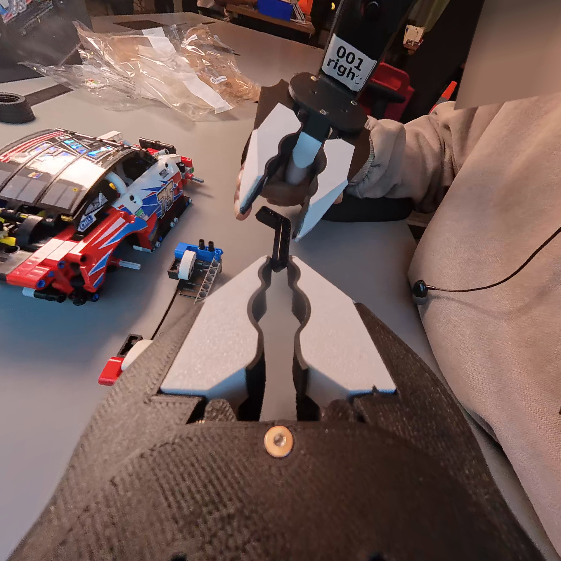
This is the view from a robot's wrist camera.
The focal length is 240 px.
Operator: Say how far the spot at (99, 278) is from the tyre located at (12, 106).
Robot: 13.8 inches
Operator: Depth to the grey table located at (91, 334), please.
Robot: 6.6 inches
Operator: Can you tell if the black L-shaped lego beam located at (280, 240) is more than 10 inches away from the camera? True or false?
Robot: False
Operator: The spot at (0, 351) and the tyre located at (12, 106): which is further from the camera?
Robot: The tyre located at (12, 106)
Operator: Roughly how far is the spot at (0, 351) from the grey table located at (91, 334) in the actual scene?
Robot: 1.9 inches
